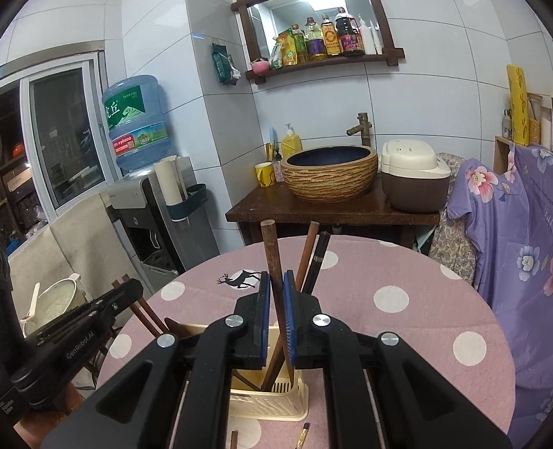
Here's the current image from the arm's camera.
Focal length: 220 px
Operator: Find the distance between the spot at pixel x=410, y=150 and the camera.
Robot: about 21.3 in
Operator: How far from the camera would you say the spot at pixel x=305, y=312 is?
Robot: about 3.5 in
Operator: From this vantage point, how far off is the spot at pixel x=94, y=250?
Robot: about 29.5 in
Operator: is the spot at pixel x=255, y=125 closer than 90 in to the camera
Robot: yes
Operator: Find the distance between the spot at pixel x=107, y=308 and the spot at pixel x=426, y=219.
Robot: about 29.3 in
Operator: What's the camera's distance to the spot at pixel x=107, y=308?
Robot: about 4.3 in
